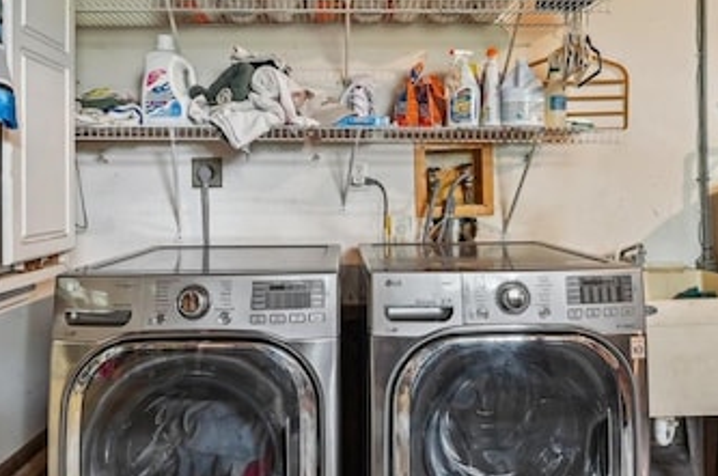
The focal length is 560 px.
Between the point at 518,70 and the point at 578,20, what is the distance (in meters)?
0.38

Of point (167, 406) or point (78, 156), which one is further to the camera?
point (78, 156)

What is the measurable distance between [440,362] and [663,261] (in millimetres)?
1482

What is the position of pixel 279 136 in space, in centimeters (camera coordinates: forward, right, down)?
(199, -29, -38)

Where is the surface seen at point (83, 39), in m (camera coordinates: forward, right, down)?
(2.17, -1.11, -0.81)

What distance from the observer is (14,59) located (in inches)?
59.0

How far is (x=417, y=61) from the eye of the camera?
7.33ft

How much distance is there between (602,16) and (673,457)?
1.87 m

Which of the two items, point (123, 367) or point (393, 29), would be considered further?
point (393, 29)

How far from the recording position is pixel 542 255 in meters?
1.78

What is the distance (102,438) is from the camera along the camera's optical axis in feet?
4.67

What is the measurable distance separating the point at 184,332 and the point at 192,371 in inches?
4.3

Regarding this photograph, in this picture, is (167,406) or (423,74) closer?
(167,406)

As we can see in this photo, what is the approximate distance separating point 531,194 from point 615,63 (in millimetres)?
664

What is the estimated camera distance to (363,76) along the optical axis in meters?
2.20

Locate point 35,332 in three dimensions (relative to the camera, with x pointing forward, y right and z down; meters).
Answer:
(1.96, -1.11, 0.31)

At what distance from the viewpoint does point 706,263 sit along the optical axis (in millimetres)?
2409

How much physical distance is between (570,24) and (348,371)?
5.12 ft

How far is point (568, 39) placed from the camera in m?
2.08

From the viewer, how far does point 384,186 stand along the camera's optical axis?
227cm

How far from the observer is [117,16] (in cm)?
212
